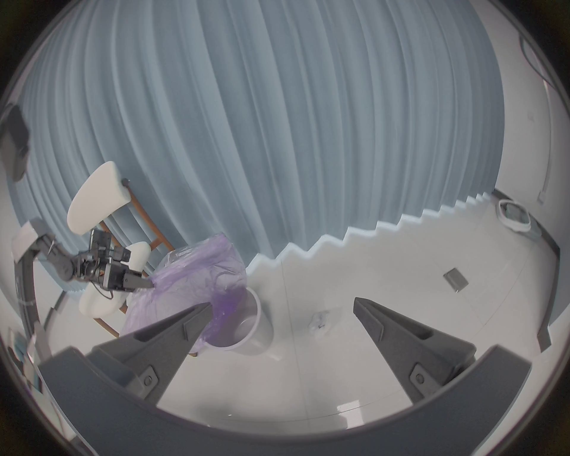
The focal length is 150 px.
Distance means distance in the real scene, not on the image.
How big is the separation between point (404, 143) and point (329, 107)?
15.52 inches

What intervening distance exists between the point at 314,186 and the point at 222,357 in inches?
32.98

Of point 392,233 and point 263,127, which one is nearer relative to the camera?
point 263,127

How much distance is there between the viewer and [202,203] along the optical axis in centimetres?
63.4

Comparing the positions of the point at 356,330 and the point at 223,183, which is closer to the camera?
the point at 356,330

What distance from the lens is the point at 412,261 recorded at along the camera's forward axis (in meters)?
0.605

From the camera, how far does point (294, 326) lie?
21.96 inches

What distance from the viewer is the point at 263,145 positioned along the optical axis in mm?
575

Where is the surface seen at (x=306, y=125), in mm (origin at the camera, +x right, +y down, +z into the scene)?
(89, -391, 510)

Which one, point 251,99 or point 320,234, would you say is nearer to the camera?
point 251,99

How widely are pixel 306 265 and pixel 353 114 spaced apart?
2.339ft

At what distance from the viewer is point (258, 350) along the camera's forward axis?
462mm

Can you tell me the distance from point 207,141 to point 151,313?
601mm

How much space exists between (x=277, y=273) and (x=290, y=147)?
589mm

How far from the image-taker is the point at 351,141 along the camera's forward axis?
0.549 m

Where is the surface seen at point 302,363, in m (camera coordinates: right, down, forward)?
(0.071, 0.479, 0.438)

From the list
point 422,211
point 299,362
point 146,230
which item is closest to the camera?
point 299,362

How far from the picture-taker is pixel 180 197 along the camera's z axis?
0.613 metres

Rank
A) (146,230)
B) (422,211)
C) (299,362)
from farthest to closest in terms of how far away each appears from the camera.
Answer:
(422,211) > (146,230) > (299,362)

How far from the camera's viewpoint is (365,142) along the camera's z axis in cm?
54.6

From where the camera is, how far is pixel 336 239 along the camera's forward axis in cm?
85.0

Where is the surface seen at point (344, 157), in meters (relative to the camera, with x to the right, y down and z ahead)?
(0.243, -0.283, 0.555)

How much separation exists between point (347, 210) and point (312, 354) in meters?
0.651
